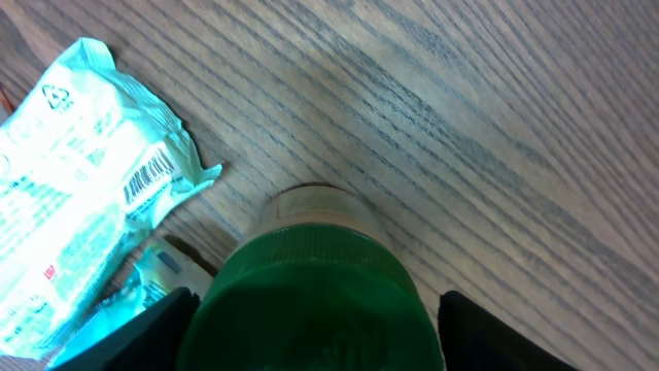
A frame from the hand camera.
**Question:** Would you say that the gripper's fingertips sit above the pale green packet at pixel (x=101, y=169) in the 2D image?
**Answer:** No.

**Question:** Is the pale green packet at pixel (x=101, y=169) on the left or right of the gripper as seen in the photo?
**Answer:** left

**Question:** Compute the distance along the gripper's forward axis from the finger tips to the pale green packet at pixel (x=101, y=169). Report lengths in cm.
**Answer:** Looks like 5.2 centimeters.

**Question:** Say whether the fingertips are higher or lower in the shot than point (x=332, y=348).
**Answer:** The fingertips are higher in the shot.

